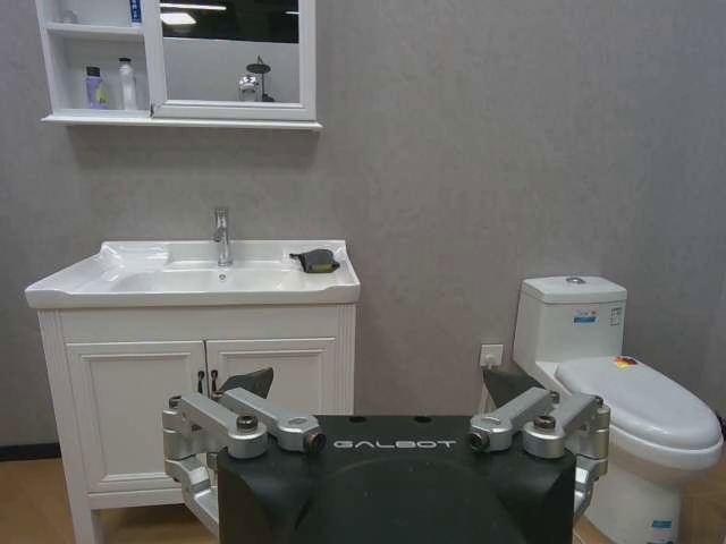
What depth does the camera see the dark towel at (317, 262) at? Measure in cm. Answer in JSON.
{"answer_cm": 137.6}
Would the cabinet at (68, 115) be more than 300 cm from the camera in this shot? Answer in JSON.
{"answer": false}
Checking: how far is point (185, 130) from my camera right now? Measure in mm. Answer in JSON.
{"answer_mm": 1405}
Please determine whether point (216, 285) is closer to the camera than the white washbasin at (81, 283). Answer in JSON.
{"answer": false}
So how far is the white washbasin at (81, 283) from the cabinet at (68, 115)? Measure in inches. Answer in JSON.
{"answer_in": 19.6}
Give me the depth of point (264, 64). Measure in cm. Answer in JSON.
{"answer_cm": 131.4}
